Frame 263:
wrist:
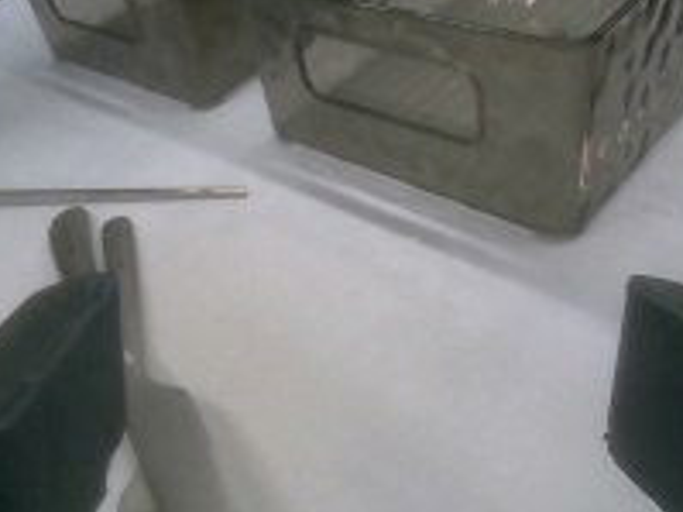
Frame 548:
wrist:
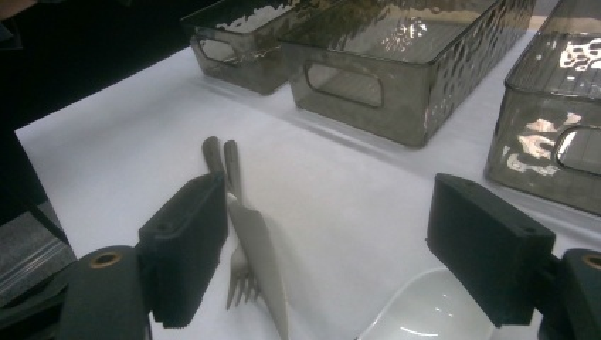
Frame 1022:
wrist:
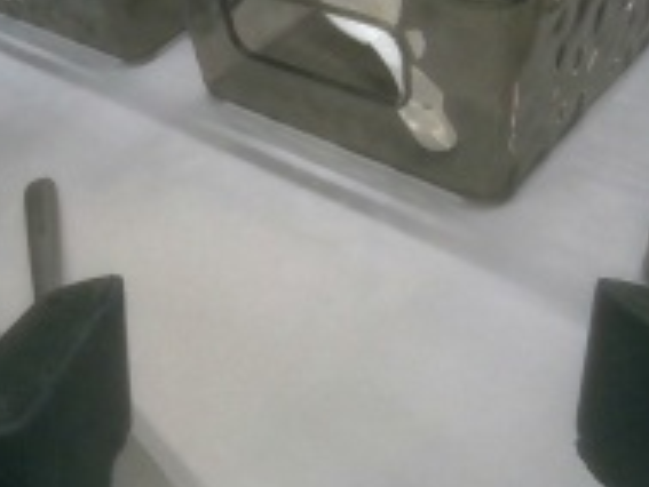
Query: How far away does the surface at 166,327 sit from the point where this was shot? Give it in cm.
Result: 24.2 cm.
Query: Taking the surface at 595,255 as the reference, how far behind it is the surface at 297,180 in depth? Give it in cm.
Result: 4.6 cm.
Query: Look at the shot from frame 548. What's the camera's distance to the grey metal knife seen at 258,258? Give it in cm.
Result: 19.0 cm.
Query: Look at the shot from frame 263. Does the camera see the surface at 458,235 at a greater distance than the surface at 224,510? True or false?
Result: True.
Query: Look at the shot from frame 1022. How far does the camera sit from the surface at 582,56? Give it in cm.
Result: 26.2 cm.
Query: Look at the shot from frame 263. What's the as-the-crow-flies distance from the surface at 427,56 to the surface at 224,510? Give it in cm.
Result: 15.9 cm.
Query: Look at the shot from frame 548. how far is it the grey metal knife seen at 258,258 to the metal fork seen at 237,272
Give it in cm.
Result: 2.4 cm.
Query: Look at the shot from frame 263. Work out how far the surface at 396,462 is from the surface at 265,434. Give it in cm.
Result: 4.1 cm.
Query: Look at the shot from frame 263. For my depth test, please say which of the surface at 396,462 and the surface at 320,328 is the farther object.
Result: The surface at 320,328.
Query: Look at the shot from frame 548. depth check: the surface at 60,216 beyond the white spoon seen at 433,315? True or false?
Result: True.
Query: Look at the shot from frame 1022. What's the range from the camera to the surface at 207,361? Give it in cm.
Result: 23.0 cm.
